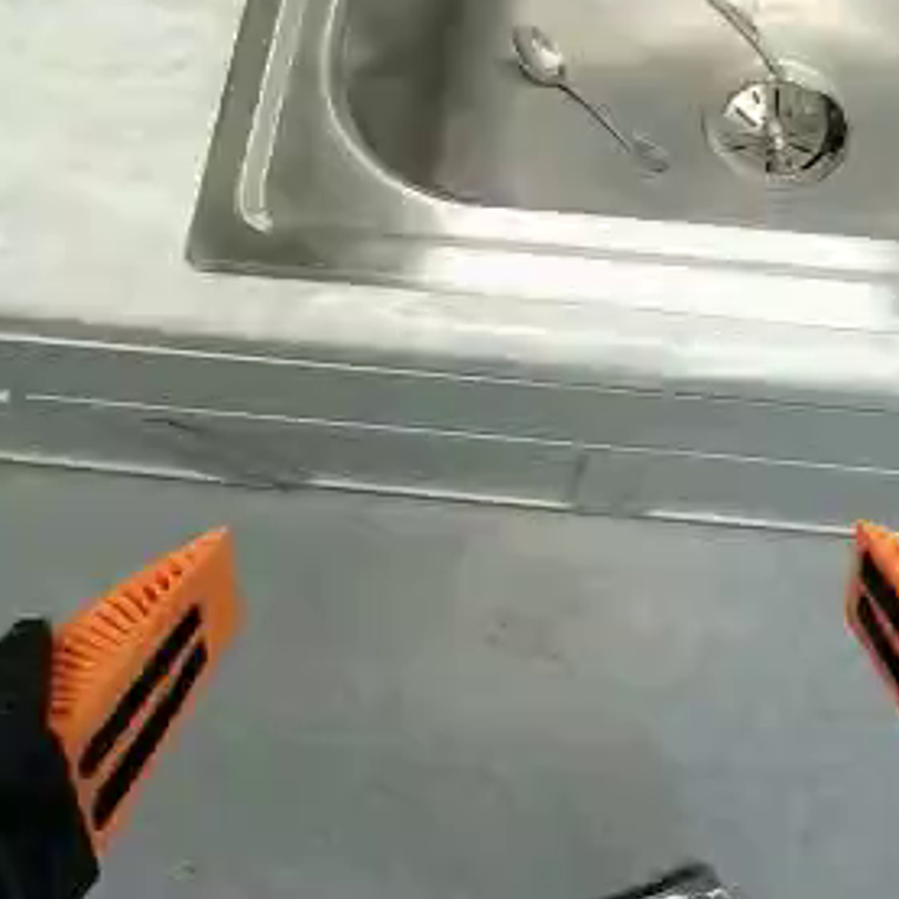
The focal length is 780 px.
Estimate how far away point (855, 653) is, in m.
1.020
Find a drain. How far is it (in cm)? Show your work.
Pixel: (777, 128)
Endpoints: (705, 133), (848, 133)
Span in the image = 848 − 705 = 143 px
True span ≈ 10.6 cm
Depth = focal length × true span / span in the image = 780 × 10.6 / 143 = 57.8 cm
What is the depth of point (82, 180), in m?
0.364
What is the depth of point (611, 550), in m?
1.063
